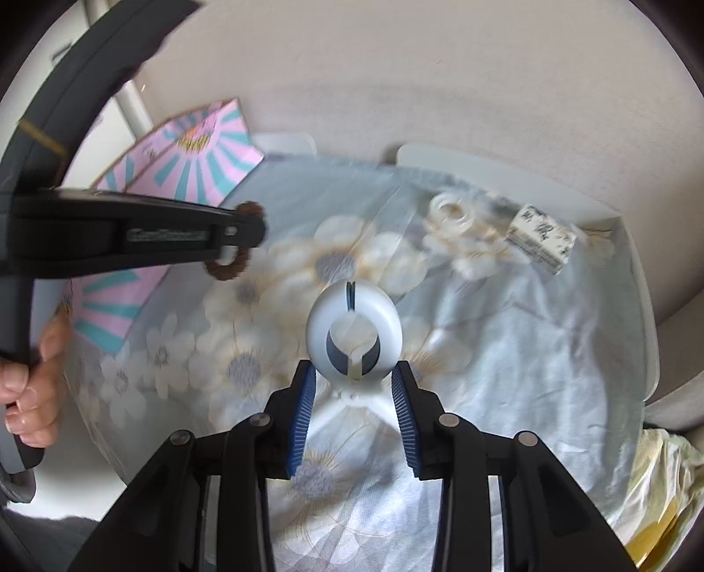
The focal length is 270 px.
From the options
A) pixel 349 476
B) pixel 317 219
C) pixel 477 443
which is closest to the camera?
pixel 477 443

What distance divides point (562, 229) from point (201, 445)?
11.03 inches

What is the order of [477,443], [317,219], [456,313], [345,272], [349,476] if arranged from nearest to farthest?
[477,443], [349,476], [456,313], [345,272], [317,219]

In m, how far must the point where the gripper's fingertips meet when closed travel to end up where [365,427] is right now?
0.041

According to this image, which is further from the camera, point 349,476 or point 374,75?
point 374,75

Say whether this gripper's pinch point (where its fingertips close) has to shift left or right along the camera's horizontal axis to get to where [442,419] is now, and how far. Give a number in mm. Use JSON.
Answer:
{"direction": "right", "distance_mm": 27}

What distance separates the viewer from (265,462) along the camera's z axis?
0.062m

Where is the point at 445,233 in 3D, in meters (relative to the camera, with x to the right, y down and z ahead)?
(0.077, -0.054, 0.210)

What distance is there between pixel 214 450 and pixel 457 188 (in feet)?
0.868

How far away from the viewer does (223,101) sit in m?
0.249

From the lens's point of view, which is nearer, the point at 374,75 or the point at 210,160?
the point at 374,75

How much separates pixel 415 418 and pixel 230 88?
1.241ft

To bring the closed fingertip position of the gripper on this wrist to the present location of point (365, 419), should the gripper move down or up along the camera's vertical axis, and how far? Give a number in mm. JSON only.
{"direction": "down", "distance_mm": 33}

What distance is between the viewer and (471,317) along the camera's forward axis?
169mm

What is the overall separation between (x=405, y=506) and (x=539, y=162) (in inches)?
11.46

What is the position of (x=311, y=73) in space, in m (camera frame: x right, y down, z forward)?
(-0.041, -0.227, 0.199)

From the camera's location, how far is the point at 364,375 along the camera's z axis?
0.109 meters

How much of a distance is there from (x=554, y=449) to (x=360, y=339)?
0.153 m

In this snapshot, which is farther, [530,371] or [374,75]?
[374,75]

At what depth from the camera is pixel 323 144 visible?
271 millimetres

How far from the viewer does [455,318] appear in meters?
0.171

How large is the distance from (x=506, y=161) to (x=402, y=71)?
0.417 feet

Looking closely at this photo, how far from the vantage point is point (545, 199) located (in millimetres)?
203

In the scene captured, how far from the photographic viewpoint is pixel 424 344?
0.165 meters

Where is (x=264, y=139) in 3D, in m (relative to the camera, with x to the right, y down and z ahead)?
(-0.109, -0.199, 0.283)

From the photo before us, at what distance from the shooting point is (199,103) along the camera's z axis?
10.44 inches

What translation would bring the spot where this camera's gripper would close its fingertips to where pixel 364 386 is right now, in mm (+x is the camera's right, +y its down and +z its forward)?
(4, 0, -20)
